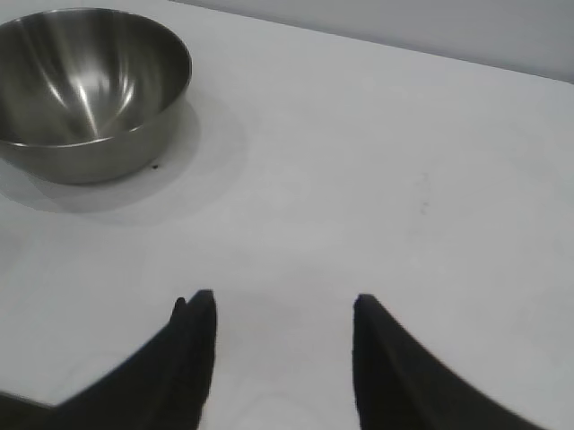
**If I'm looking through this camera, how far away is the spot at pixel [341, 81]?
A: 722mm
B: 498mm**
B

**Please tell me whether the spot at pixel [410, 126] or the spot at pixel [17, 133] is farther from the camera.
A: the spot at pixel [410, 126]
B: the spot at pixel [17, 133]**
A

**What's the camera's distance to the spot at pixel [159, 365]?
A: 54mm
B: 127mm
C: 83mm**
C

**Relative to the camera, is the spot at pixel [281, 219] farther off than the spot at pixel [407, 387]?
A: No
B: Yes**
B

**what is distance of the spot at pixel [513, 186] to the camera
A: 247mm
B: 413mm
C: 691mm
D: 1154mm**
B

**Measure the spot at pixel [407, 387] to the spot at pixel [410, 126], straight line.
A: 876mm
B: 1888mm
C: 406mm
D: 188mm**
C

